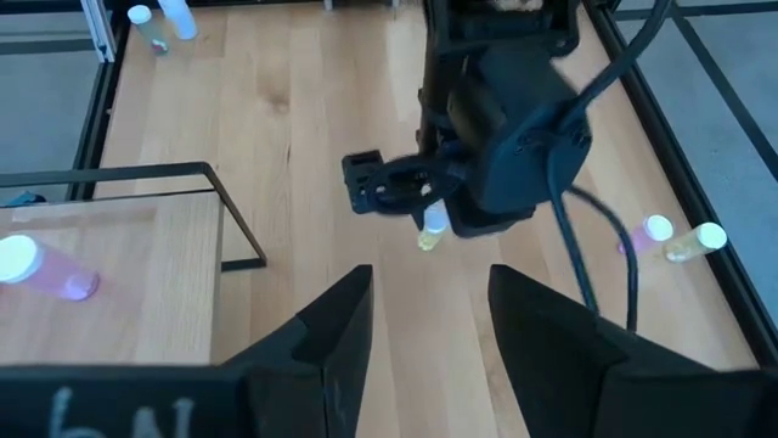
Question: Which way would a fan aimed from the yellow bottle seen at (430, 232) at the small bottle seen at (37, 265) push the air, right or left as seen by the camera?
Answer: left

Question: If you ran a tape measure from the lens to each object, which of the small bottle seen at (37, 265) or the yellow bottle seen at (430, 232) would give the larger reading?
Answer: the yellow bottle

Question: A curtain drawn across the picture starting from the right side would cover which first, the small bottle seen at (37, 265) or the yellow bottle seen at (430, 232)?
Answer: the yellow bottle

